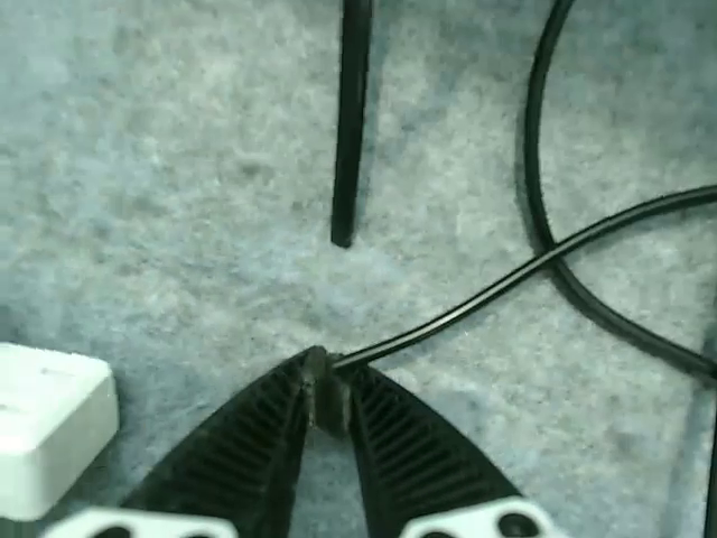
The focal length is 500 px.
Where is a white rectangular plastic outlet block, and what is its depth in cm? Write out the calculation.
Location: (58, 397)
Opposite edges: (59, 352), (59, 500)
Size in the image = 500 − 352 = 148 px
Physical size ≈ 3.2 cm
Depth = focal length × physical size / size in the image = 500 × 3.2 / 148 = 10.8 cm
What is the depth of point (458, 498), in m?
0.083
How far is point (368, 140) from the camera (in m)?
0.115
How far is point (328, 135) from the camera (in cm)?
11.4
